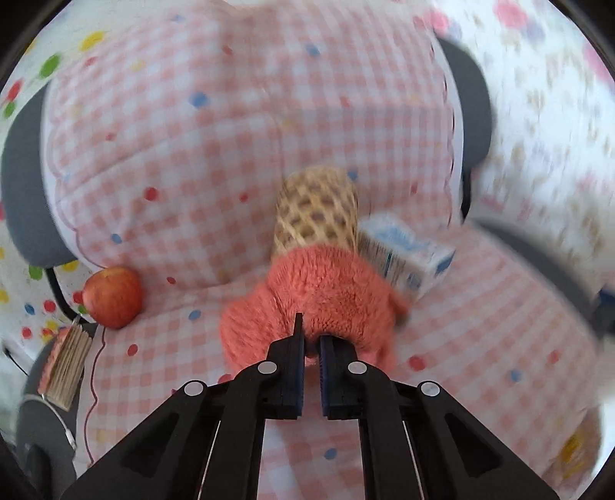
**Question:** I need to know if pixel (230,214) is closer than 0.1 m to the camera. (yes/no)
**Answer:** no

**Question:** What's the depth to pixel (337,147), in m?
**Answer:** The camera is 0.241 m from pixel (337,147).

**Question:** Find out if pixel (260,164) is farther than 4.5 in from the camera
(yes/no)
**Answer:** yes

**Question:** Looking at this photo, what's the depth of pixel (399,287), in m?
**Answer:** I'd say 0.221 m.

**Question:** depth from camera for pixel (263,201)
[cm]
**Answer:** Around 23.9 cm.

